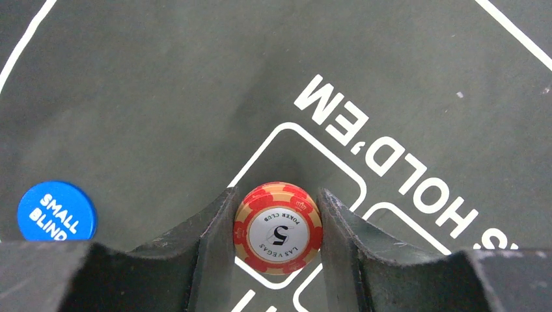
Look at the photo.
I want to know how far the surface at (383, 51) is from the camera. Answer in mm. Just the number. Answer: 168
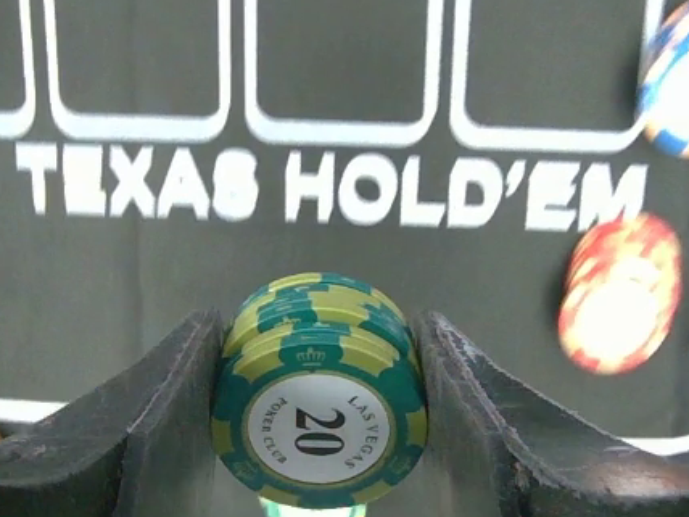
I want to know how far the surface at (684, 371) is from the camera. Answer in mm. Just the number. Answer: 286
